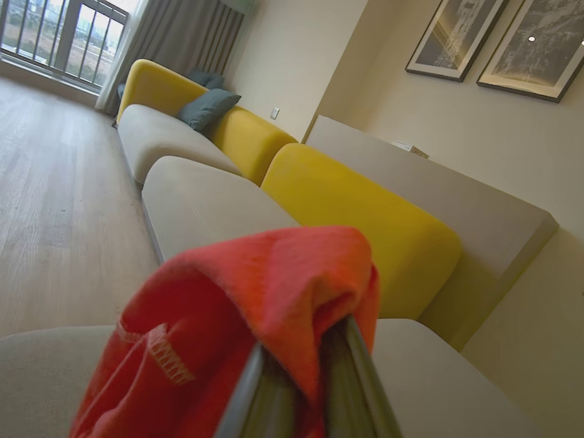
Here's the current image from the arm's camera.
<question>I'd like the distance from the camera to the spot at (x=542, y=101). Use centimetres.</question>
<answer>127.3 cm</answer>
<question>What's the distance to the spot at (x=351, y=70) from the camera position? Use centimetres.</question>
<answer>202.8 cm</answer>
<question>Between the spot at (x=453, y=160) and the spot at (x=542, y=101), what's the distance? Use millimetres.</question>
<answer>448 mm</answer>
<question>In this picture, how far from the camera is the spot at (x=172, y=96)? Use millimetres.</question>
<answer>2405 mm</answer>
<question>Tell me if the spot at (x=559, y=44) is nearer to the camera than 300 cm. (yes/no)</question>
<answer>Yes</answer>
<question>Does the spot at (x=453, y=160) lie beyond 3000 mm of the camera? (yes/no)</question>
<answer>No</answer>
